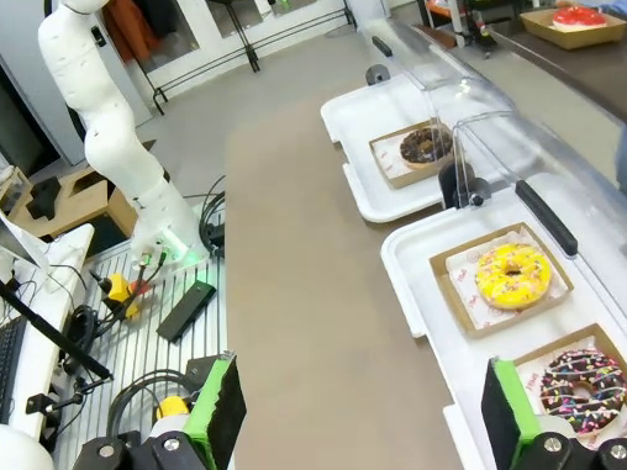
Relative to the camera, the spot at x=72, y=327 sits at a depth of 95.3 centimetres.
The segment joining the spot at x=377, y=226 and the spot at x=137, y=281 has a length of 59.7 centimetres.
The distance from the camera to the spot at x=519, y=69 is 259.1 centimetres.
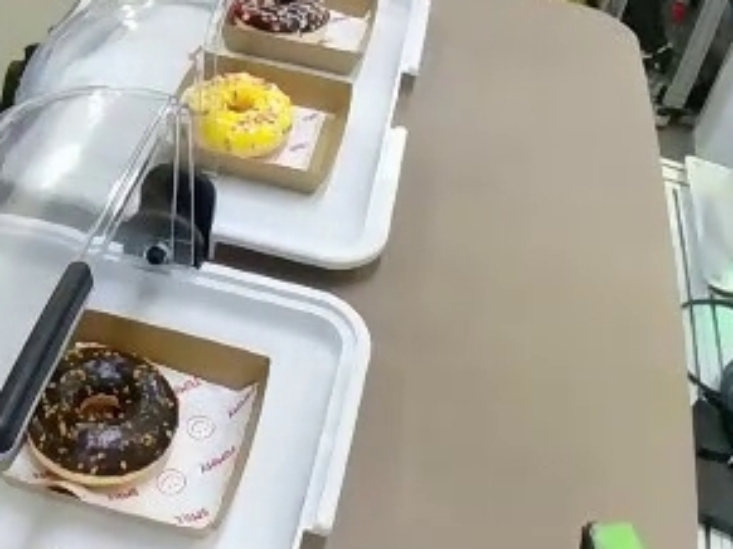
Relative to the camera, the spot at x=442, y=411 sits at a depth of 60.7 centimetres.
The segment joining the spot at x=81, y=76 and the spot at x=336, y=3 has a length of 45.9 centimetres.
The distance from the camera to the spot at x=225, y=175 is 70.5 centimetres.
